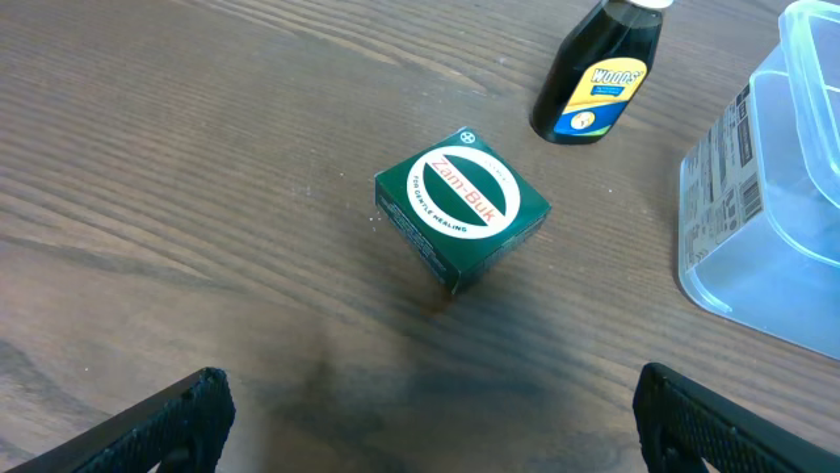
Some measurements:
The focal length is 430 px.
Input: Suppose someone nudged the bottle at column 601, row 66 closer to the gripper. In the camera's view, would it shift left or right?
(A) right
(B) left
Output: B
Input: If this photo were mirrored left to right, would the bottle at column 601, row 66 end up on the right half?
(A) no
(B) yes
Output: A
